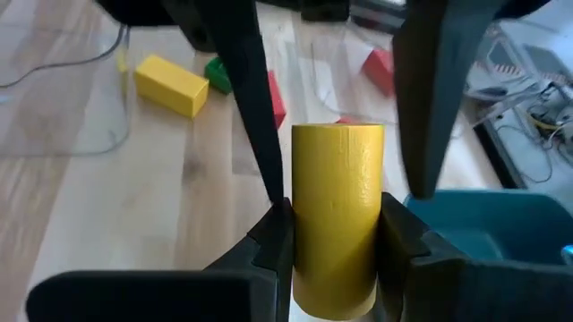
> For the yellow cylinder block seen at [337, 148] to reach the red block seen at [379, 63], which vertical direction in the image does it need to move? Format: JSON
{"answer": "up"}
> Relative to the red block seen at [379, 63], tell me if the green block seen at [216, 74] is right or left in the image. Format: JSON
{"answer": "left"}
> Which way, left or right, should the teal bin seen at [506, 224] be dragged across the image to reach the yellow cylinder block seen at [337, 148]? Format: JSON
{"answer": "left"}
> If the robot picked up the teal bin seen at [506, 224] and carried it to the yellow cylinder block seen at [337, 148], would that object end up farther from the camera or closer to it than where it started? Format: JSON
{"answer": "closer"}
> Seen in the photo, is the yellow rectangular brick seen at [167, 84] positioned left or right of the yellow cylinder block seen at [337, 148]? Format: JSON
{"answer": "left"}
